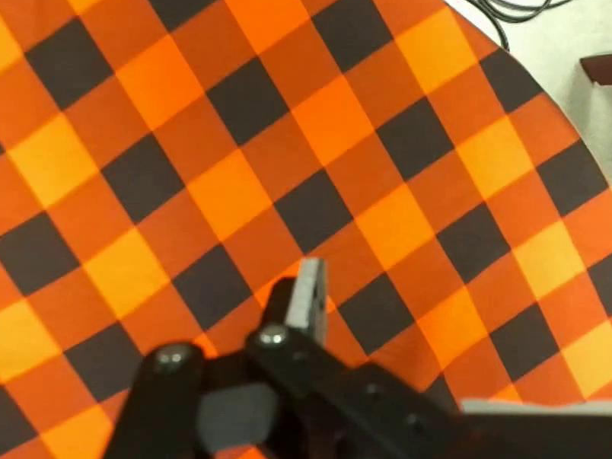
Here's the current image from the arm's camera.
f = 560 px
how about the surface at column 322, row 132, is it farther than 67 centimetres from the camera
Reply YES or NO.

NO.

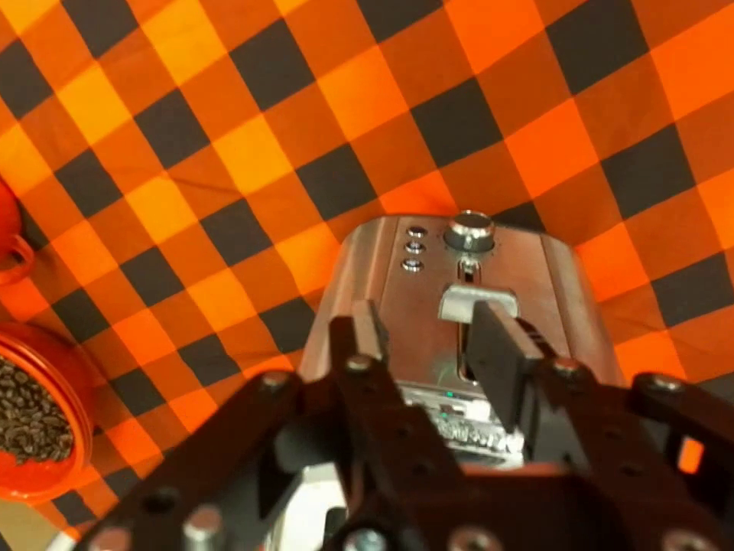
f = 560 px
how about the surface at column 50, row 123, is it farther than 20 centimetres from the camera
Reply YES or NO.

YES.

